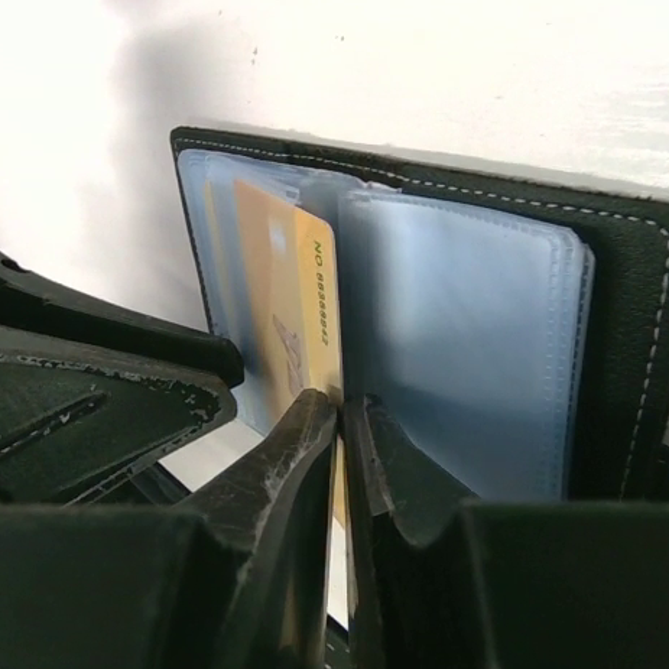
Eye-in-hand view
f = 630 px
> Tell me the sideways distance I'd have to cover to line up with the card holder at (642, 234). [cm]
4.9 centimeters to the right
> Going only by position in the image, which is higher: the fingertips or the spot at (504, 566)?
the fingertips
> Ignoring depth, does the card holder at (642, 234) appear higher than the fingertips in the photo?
yes
